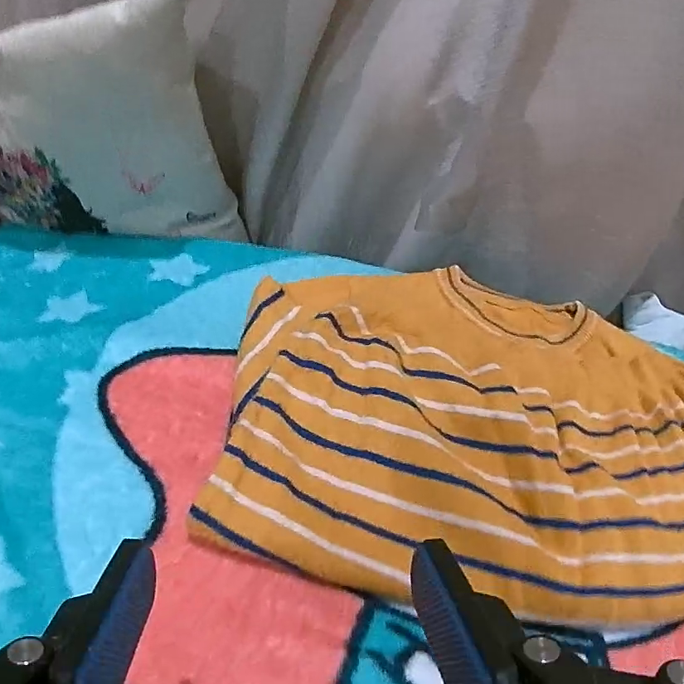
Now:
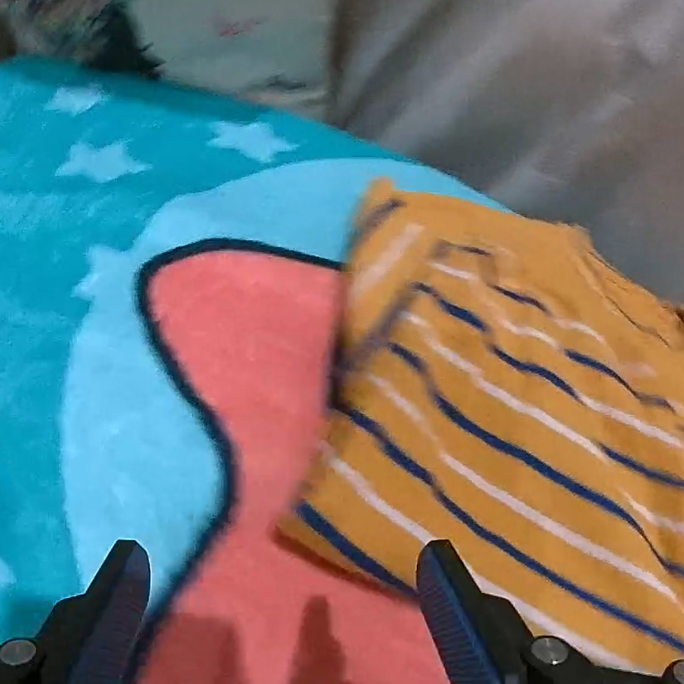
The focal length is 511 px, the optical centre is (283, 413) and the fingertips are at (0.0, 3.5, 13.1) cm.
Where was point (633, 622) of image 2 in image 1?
[494, 570]
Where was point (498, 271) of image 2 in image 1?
[342, 326]
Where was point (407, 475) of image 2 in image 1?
[270, 482]
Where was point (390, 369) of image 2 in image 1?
[255, 414]
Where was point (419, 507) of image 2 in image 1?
[281, 502]
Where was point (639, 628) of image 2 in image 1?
[503, 574]
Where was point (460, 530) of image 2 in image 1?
[315, 513]
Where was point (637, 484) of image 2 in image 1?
[485, 459]
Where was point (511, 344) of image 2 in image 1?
[355, 377]
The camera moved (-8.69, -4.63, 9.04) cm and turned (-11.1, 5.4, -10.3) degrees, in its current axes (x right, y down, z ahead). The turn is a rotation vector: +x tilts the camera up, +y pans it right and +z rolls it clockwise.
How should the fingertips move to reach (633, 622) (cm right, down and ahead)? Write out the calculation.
Match in image 1: (494, 570)
Lens distortion: too large to triangulate
Depth by eye ≈ 17.8 cm
Right of the camera ≈ 15.9 cm
Down from the camera ≈ 9.5 cm
From the fingertips = (right, down, depth) - fingertips = (15.9, 9.5, 17.8) - (0.0, 3.5, 13.1) = (15.9, 6.0, 4.7) cm
Between the fingers? no
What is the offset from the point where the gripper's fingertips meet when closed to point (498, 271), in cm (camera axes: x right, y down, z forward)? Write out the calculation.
Match in image 1: (342, 326)
Lens distortion: too large to triangulate
Depth by eye ≈ 26.7 cm
Right of the camera ≈ 12.4 cm
Down from the camera ≈ -8.2 cm
From the fingertips = (right, down, depth) - fingertips = (12.4, -8.2, 26.7) - (0.0, 3.5, 13.1) = (12.4, -11.7, 13.6) cm
Between the fingers? no
